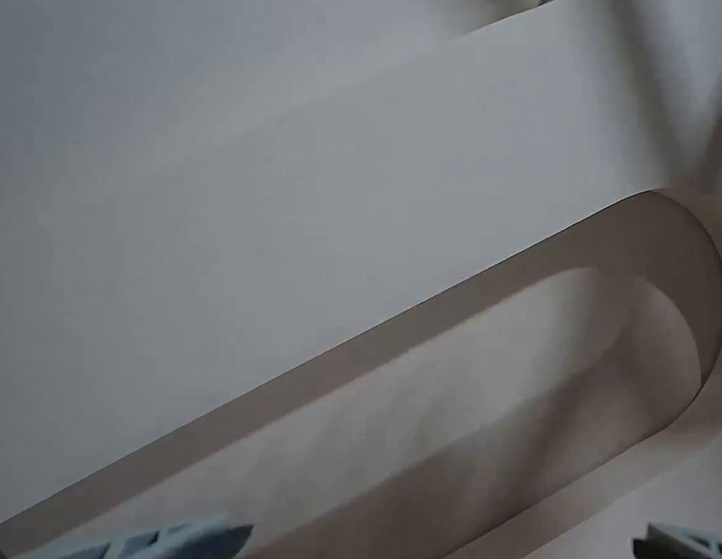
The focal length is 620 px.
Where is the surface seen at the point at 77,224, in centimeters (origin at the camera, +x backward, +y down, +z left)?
(-128.4, -11.7, 58.2)

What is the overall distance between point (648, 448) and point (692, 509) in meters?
0.23

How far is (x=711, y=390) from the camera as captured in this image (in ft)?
5.87

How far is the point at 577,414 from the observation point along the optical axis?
1770mm

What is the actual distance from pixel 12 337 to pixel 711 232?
1.85m

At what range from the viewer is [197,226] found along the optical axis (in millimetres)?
1320

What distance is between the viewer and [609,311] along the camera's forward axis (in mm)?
1738

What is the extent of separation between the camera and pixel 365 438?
166.3cm

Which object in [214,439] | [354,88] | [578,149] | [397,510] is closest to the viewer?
[354,88]

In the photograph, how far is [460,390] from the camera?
168.9cm

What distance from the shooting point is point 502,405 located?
1.72 m

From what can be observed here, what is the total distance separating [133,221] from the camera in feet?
4.26

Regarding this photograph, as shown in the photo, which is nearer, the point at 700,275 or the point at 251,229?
the point at 251,229

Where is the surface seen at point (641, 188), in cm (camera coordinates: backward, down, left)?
(-148.3, -24.2, -69.7)

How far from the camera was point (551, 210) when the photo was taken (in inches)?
57.12

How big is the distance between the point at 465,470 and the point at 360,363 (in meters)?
0.47

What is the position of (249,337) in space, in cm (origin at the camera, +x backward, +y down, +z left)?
(-137.1, 12.4, 24.9)

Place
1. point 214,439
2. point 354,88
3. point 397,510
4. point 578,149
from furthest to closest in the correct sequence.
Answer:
1. point 397,510
2. point 214,439
3. point 578,149
4. point 354,88

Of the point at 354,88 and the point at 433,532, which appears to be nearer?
the point at 354,88

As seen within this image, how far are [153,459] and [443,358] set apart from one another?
2.645ft

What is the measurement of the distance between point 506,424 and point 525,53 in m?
1.00

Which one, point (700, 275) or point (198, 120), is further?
point (700, 275)

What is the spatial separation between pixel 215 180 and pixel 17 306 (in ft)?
1.59
